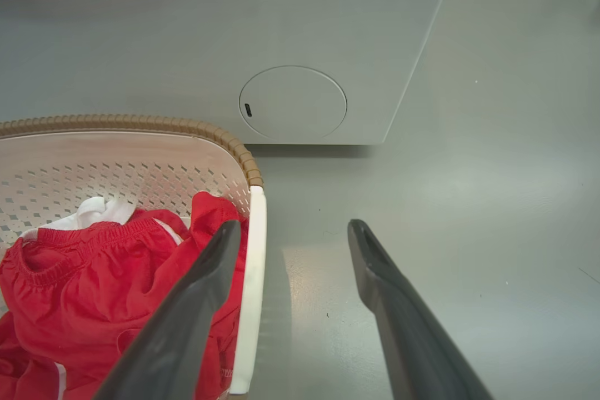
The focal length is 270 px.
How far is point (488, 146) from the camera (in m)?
0.373
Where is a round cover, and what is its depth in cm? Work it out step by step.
Pixel: (291, 103)
Endpoints: (239, 108), (345, 97)
Span in pixels = √((345 - 239)² + (108 - 97)²) = 107 px
Actual span ≈ 10.3 cm
Depth = focal length × actual span / span in pixels = 270 × 10.3 / 107 = 26.0 cm
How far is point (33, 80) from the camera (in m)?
0.235
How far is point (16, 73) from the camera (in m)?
0.227
